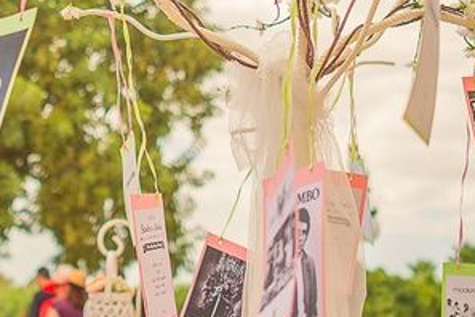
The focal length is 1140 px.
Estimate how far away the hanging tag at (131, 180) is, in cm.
292.8
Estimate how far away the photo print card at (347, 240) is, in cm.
230.1
